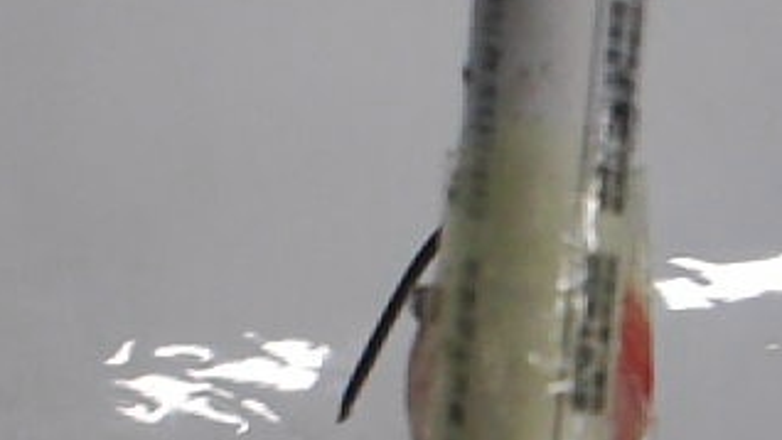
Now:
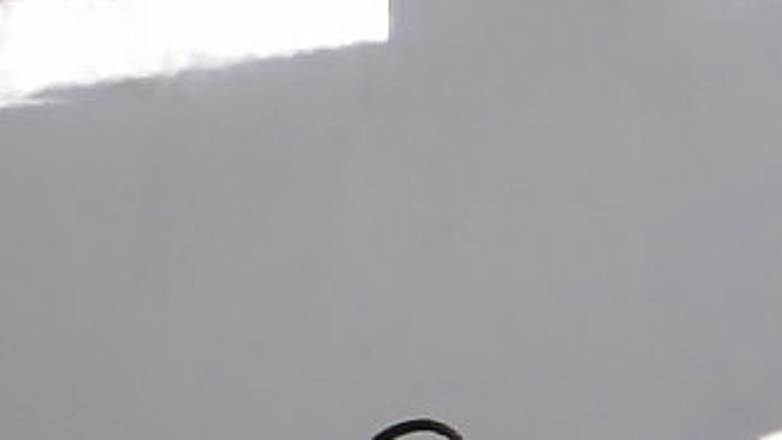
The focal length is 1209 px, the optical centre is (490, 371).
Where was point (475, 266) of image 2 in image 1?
out of view
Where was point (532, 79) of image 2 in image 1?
out of view
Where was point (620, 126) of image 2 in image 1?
out of view
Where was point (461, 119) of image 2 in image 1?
out of view
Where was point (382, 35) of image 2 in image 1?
out of view
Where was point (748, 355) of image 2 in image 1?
out of view
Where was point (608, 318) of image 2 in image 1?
out of view
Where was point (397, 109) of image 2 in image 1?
out of view
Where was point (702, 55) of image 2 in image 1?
out of view
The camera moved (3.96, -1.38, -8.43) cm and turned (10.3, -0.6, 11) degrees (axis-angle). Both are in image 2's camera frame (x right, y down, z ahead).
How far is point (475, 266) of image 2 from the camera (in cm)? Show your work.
Same point in image 1: out of view, so can't triangulate
Depth ~ 39.0 cm
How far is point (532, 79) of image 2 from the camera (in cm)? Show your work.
Same point in image 1: out of view, so can't triangulate
Depth ~ 41.6 cm
